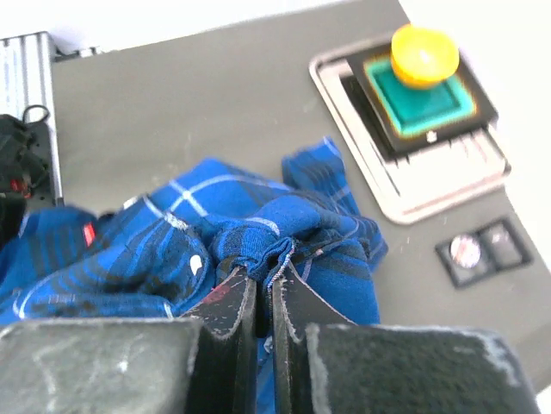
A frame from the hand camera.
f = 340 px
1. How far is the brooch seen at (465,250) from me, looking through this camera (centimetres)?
51.6 cm
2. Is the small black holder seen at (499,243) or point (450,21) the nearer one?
the small black holder seen at (499,243)
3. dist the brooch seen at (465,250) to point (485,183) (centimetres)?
13.1 cm
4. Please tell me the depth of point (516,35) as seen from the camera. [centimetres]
50.2 cm
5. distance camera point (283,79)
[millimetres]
625 mm
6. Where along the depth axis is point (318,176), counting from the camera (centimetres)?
49.9 cm
